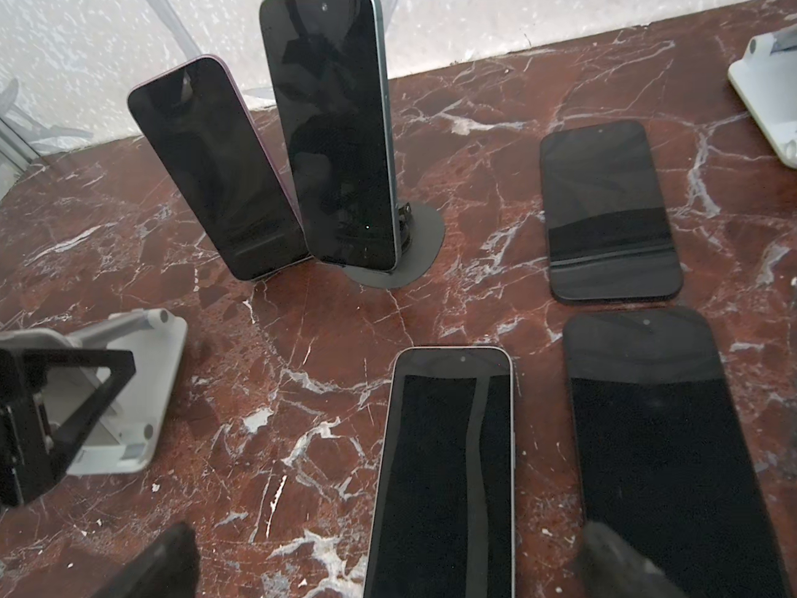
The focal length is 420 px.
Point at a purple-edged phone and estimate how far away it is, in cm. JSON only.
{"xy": [217, 169], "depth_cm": 29.9}
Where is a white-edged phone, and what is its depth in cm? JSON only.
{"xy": [445, 495], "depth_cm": 21.5}
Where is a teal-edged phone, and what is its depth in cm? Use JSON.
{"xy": [330, 125], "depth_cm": 23.7}
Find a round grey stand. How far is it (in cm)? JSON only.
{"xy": [414, 240], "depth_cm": 32.4}
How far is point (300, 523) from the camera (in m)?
0.237
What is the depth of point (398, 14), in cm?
44.9
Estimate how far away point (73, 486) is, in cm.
29.7
